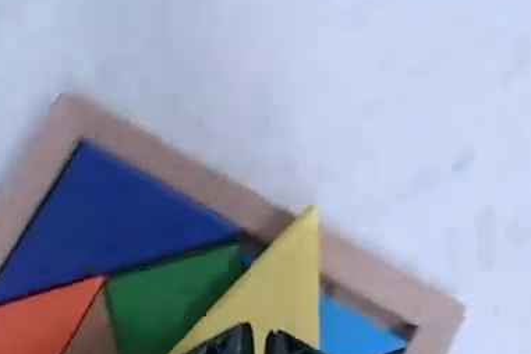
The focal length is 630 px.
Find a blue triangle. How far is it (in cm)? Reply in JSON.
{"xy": [110, 219], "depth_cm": 17.6}
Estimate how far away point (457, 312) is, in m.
0.182
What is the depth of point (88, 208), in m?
0.176
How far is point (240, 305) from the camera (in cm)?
16.6
